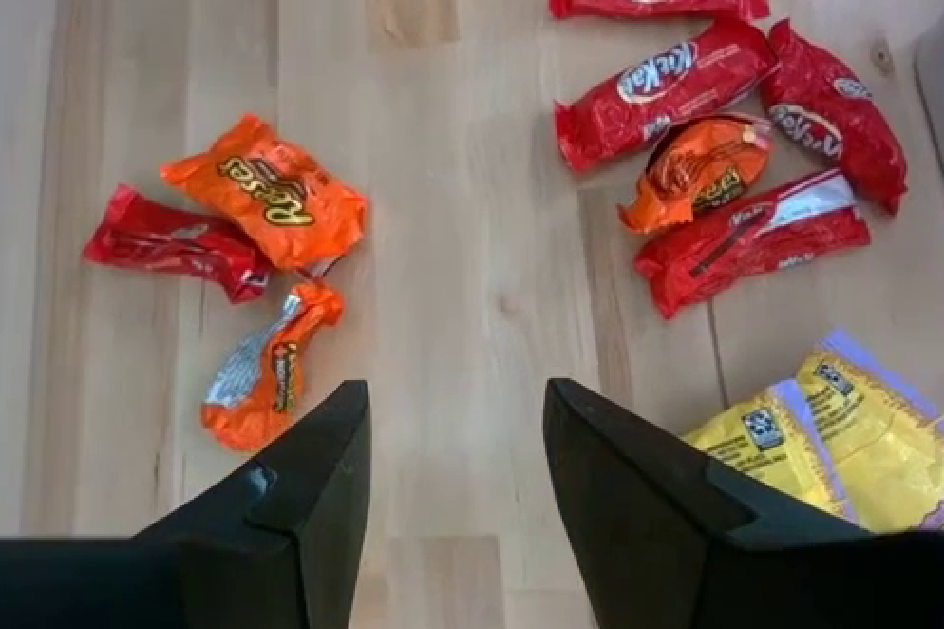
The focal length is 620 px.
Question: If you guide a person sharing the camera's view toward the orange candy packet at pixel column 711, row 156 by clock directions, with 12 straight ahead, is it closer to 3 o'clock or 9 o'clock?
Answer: 3 o'clock

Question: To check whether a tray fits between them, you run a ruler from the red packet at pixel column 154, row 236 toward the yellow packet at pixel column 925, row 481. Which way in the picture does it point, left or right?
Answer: right

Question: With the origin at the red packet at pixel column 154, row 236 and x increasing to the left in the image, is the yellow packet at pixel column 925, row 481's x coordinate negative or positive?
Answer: negative

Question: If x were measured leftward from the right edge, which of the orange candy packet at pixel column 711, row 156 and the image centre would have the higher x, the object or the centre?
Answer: the centre

